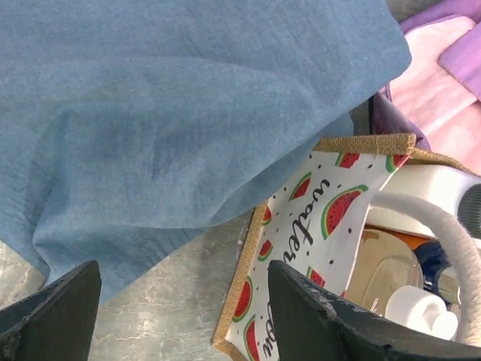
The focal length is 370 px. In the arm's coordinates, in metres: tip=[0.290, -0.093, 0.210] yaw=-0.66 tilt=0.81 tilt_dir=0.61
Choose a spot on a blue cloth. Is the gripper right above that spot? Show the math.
Blue cloth: pixel (100, 126)
Spot straight below the gripper: (126, 225)
Error right in the picture ≈ -0.017 m
Error up in the picture ≈ 0.076 m
Picture right, in the arm's axes = (cos(yaw), sin(yaw)) = (cos(-0.66), sin(-0.66)) = (0.790, -0.613)
Picture up, in the arm's axes = (-sin(yaw), cos(yaw)) = (0.613, 0.790)
Move = error right × picture right + error up × picture up = -0.017 × (0.790, -0.613) + 0.076 × (0.613, 0.790) = (0.033, 0.070) m
New position = tip + move = (0.290, -0.093) + (0.033, 0.070) = (0.323, -0.023) m
Length of the move = √(0.033² + 0.070²) = 0.077 m
Lined up (within 0.02 m)? 0.077 ≥ 0.02, so no
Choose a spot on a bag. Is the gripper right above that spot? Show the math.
Bag: pixel (308, 226)
Spot straight below the gripper: (126, 225)
Error right in the picture ≈ 0.134 m
Error up in the picture ≈ -0.002 m
Picture right, in the arm's axes = (cos(yaw), sin(yaw)) = (cos(-0.66), sin(-0.66)) = (0.790, -0.613)
Picture up, in the arm's axes = (-sin(yaw), cos(yaw)) = (0.613, 0.790)
Move = error right × picture right + error up × picture up = 0.134 × (0.790, -0.613) + (-0.002) × (0.613, 0.790) = (0.105, -0.084) m
New position = tip + move = (0.290, -0.093) + (0.105, -0.084) = (0.395, -0.177) m
Length of the move = √(0.105² + (-0.084)²) = 0.134 m
Lined up (within 0.02 m)? 0.134 ≥ 0.02, so no
